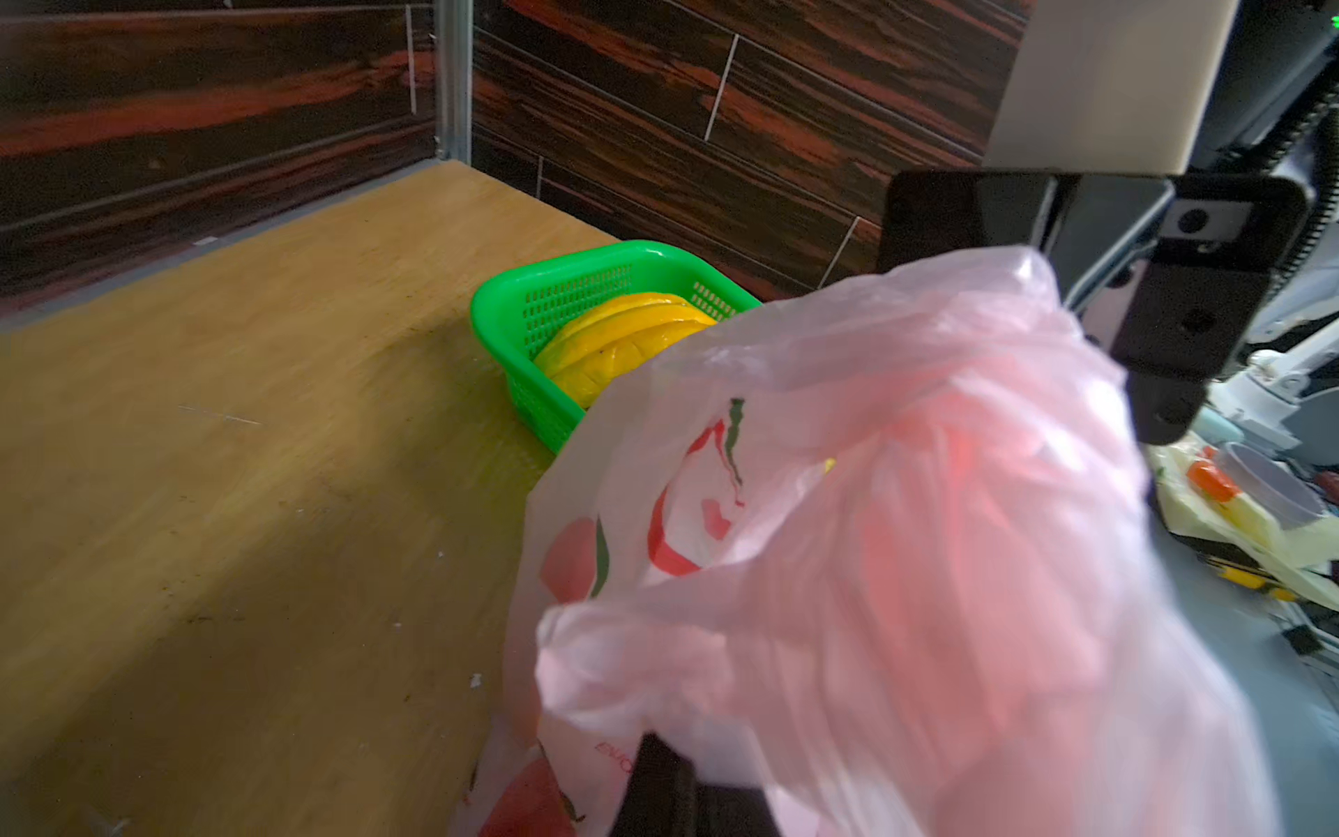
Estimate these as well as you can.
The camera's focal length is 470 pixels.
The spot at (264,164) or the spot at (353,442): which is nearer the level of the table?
The spot at (353,442).
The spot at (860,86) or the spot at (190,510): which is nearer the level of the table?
The spot at (190,510).
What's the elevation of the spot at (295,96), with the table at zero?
8.4 centimetres.
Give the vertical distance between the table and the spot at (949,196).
28.8 centimetres.
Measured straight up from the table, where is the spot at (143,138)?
7.5 centimetres.
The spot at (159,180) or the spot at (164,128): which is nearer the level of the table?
The spot at (159,180).
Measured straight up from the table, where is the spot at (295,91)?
8.8 centimetres.
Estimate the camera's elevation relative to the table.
31.8 centimetres.
